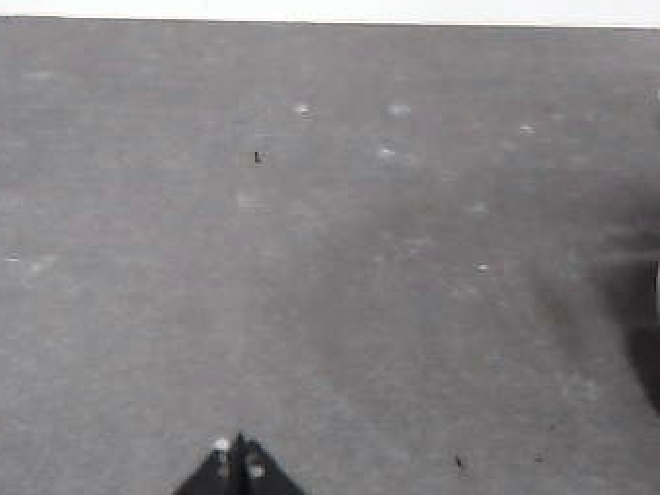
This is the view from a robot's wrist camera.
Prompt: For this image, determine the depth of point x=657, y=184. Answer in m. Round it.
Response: approx. 0.51 m

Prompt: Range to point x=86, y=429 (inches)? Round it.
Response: approx. 12 in

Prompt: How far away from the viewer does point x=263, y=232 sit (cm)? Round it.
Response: approx. 43 cm

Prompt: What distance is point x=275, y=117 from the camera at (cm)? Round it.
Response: approx. 57 cm

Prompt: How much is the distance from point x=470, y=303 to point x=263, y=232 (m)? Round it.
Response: approx. 0.11 m

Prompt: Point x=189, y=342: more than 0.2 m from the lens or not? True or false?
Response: true

